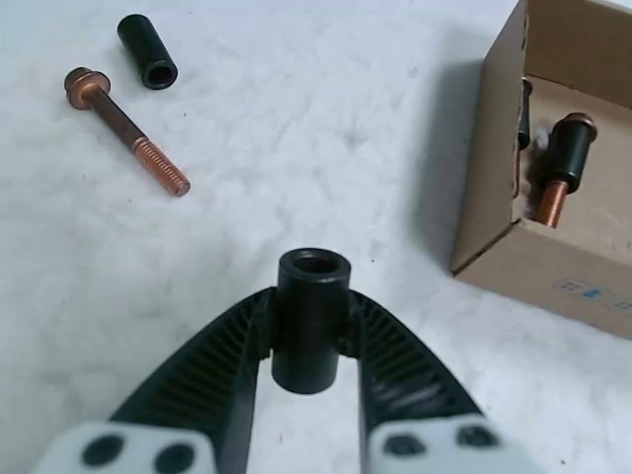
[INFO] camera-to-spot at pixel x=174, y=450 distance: 7 centimeters
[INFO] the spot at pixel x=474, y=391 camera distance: 17 centimeters
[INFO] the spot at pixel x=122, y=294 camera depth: 18 centimeters
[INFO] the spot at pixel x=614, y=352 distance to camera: 19 centimeters
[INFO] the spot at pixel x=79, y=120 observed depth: 21 centimeters
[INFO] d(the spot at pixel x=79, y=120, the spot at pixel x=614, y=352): 26 centimeters
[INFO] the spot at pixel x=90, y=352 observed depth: 16 centimeters
